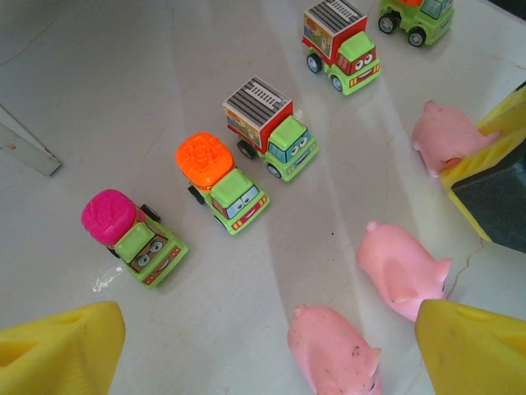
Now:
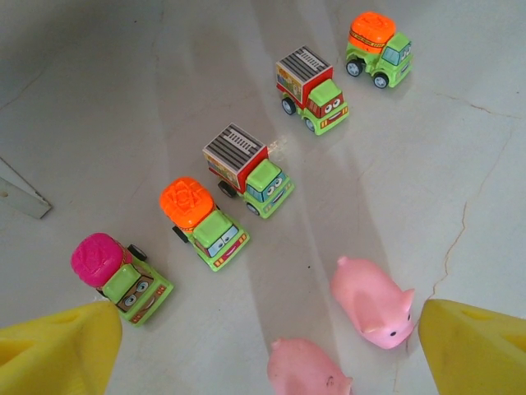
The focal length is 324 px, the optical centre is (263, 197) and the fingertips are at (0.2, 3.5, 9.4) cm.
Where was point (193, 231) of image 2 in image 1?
[211, 190]
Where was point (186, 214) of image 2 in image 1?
[204, 171]
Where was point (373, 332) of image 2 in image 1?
[404, 302]
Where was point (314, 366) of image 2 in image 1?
[339, 335]
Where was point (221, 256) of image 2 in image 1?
[240, 218]
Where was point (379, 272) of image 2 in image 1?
[412, 240]
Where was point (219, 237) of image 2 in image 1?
[239, 197]
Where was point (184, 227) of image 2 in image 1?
[201, 185]
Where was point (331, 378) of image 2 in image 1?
[357, 349]
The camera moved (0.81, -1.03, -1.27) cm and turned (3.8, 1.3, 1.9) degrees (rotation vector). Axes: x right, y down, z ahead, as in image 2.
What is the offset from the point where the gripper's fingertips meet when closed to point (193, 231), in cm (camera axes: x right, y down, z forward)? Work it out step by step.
In image 1: (211, 190)
Lens distortion: small
Without the rotation = (211, 190) rotated by (-3.8, -1.3, -1.9) degrees = (204, 213)
Shift in y = 213 - 231 = -18 px
Pixels from centre = 213 - 197 = 16 px
Depth = (focal length · move down - pixels from centre · move ahead) / shift = (324 · (-1.03) - 16 · (-1.27)) / (-18) = (-333.72 - (-20.32)) / (-18) = -313.4 / (-18) = 17.4 cm
Right of the camera = (x - centre x) · depth / focal length = (193 - 263) · 17.4 / 324 = -3.8 cm
Down from the camera = (y - centre y) · depth / focal length = (231 - 197) · 17.4 / 324 = 1.8 cm
From the fingertips = (right, down, depth) - fingertips = (-3.8, 1.8, 17.4) - (0.2, 3.5, 9.4) = (-4.0, -1.7, 8.0) cm
Between the fingers? no
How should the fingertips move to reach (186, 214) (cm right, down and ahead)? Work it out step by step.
In image 1: (204, 171)
Lens distortion: small
Without the rotation = (204, 171) rotated by (-3.8, -1.3, -1.9) degrees = (196, 195)
Shift in y = 195 - 214 = -19 px
Pixels from centre = 195 - 197 = -2 px
Depth = (focal length · move down - pixels from centre · move ahead) / shift = (324 · (-1.03) - (-2) · (-1.27)) / (-19) = (-333.72 - 2.54) / (-19) = -336.26 / (-19) = 17.7 cm
Right of the camera = (x - centre x) · depth / focal length = (186 - 263) · 17.7 / 324 = -4.2 cm
Down from the camera = (y - centre y) · depth / focal length = (214 - 197) · 17.7 / 324 = 0.9 cm
From the fingertips = (right, down, depth) - fingertips = (-4.2, 0.9, 17.7) - (0.2, 3.5, 9.4) = (-4.4, -2.6, 8.3) cm
Between the fingers? no
